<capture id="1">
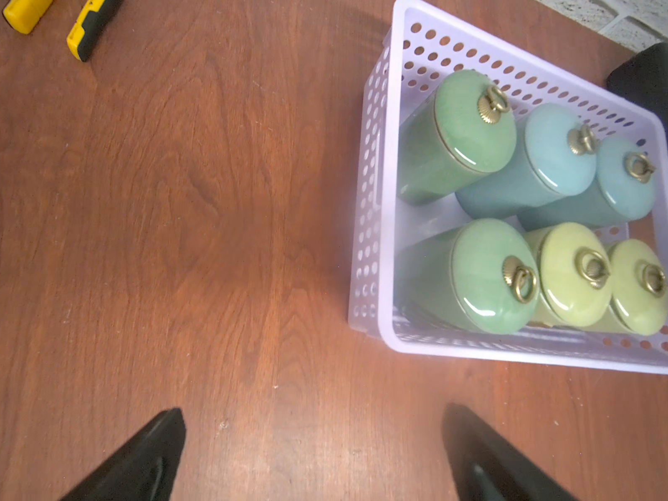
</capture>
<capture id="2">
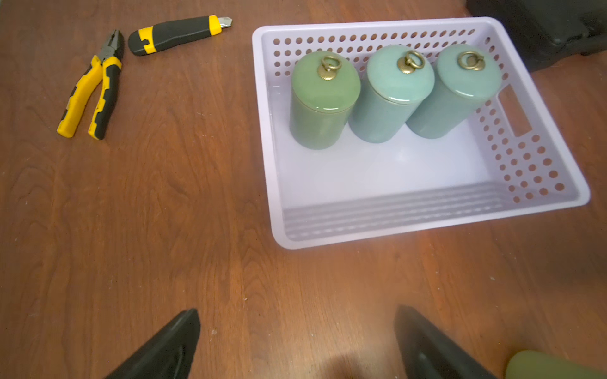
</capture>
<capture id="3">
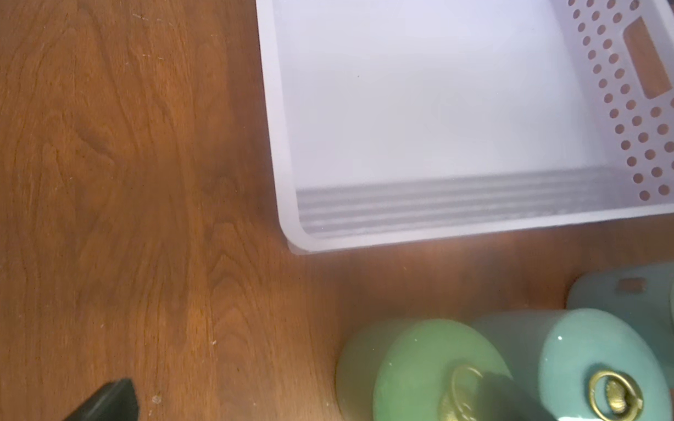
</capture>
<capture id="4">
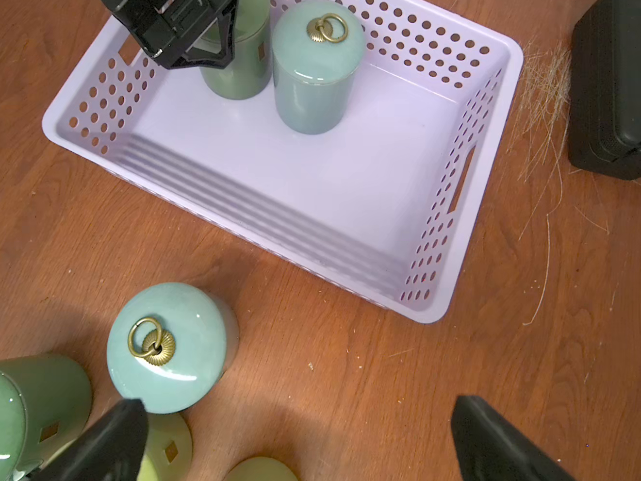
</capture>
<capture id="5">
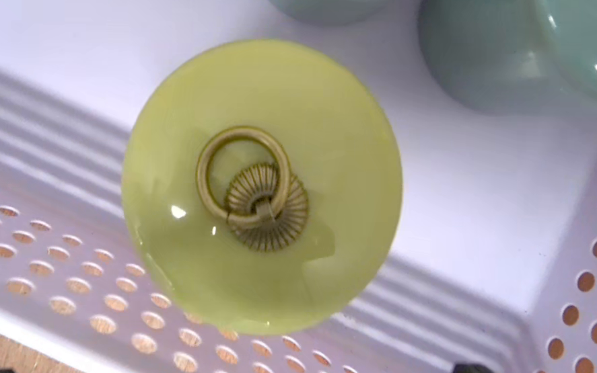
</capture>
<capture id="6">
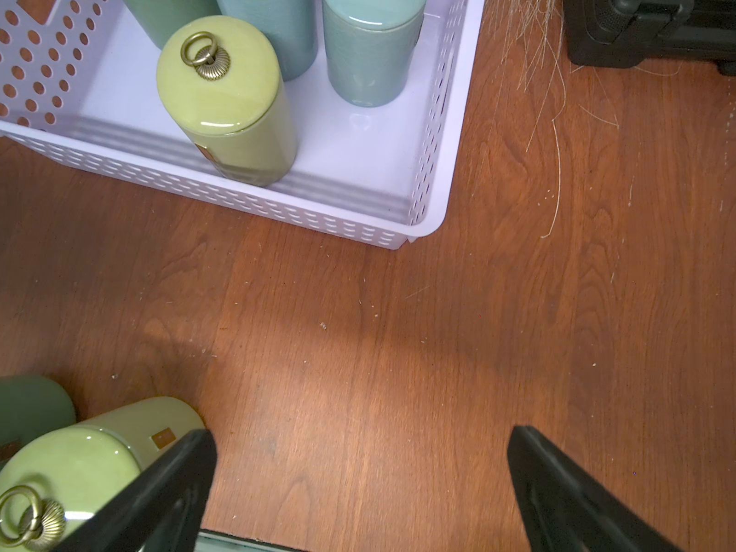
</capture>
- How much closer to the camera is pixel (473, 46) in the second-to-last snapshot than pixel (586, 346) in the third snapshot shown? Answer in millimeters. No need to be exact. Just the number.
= 42
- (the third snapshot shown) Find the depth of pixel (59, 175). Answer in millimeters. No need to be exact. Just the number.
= 247
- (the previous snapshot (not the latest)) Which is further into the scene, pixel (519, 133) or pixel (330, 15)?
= pixel (519, 133)
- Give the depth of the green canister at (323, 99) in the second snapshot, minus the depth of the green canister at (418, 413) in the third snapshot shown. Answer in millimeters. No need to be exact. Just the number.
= 49
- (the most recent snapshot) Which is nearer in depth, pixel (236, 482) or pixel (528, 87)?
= pixel (236, 482)
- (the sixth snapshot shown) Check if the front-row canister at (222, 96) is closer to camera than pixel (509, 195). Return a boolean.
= true
